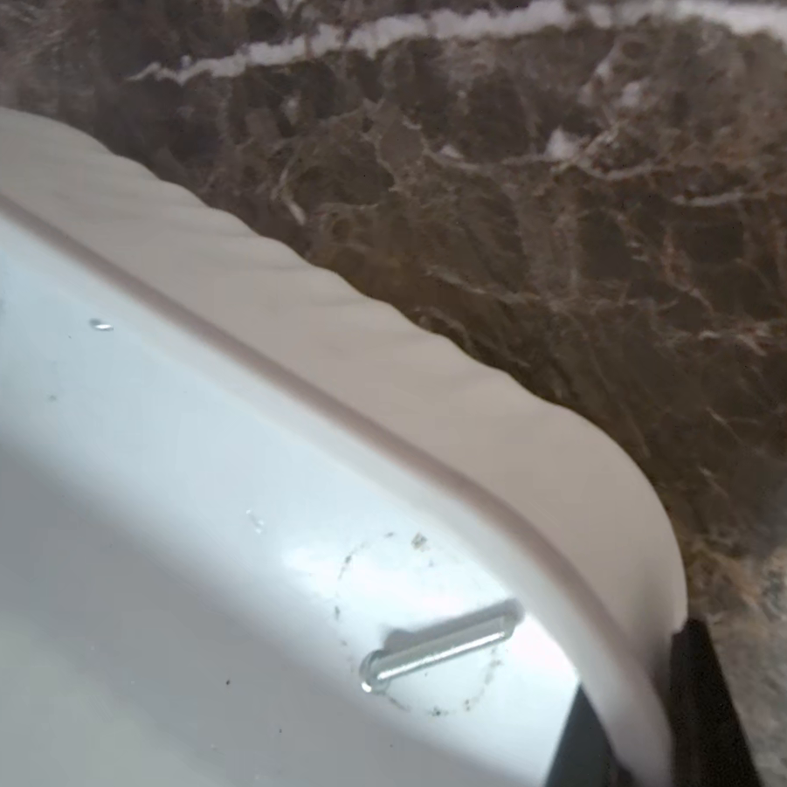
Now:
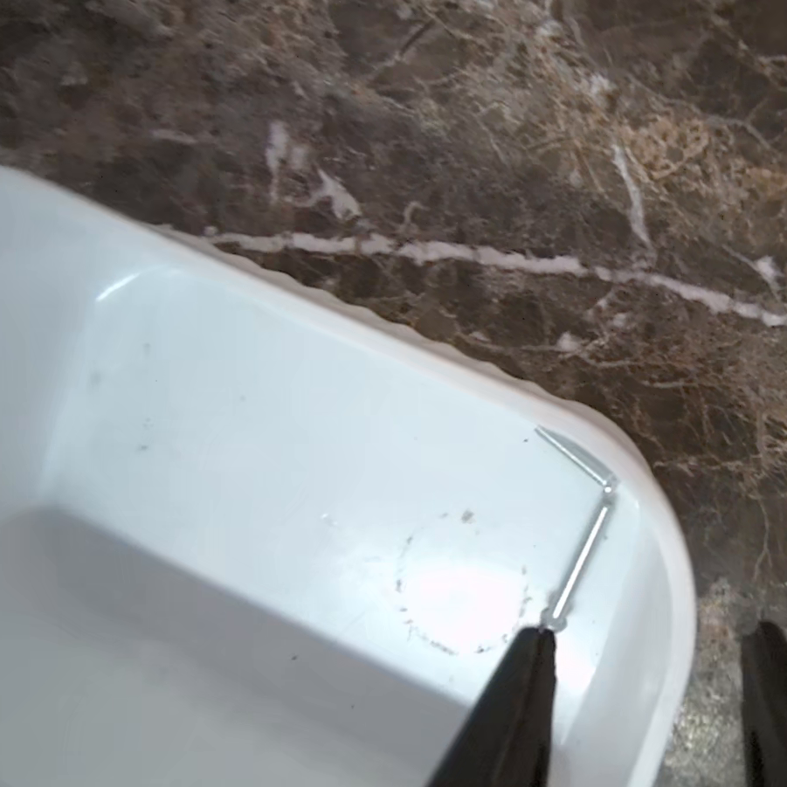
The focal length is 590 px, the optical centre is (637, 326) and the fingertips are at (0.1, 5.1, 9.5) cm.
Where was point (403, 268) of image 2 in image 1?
[356, 67]
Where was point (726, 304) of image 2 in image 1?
out of view
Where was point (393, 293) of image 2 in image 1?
[352, 106]
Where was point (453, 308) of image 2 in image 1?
[417, 115]
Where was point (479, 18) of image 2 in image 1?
out of view
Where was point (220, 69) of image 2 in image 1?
out of view
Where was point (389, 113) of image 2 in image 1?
out of view
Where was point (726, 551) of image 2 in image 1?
out of view
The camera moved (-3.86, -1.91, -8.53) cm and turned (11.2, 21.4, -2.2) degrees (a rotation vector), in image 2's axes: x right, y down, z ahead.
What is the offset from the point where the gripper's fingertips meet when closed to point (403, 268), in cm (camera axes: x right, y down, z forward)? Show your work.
Match in image 1: (356, 67)
Lens distortion: small
Corrected for the turn = (356, 67) rotated by (-11.2, -21.4, 2.2) degrees = (61, 125)
Parallax in x = 61 - 403 = -342 px
Pixels from centre = 61 - 637 = -576 px
Depth = (focal length * move right - pixels from centre * move ahead) / parallax = (590 * (-3.86) - (-576) * (-8.53)) / (-342) = (-2277.4 - 4913.28) / (-342) = -7190.68 / (-342) = 21.0 cm
Right of the camera ≈ -8.4 cm
Down from the camera ≈ -1.9 cm
Offset = (right, down, depth) - fingertips = (-8.4, -1.9, 21.0) - (0.1, 5.1, 9.5) = (-8.5, -7.0, 11.5) cm
Is that point where the fingertips would close? no
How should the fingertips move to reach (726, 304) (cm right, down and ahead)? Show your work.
Match in image 1: out of view, so can't triangulate
Depth by eye ≈ 19.9 cm
Right of the camera = (x - centre x) * depth / focal length = (726 - 637) * 19.9 / 590 = 3.0 cm
Down from the camera = (y - centre y) * depth / focal length = (304 - 326) * 19.9 / 590 = -0.7 cm
Offset = (right, down, depth) - fingertips = (3.0, -0.7, 19.9) - (0.1, 5.1, 9.5) = (2.9, -5.8, 10.4) cm
Is that point where the fingertips would close? no
